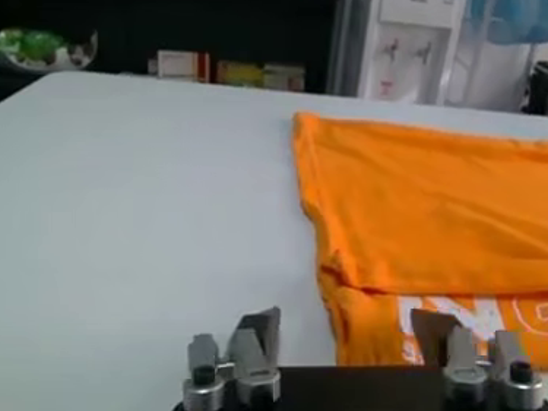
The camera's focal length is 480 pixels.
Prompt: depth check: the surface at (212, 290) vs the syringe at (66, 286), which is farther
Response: I can't spot any syringe.

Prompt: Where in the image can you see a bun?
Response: No bun in view, so I can't say.

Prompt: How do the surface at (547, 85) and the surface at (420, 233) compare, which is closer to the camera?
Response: The surface at (420, 233).

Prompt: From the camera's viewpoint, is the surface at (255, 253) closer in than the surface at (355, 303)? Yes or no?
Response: No.

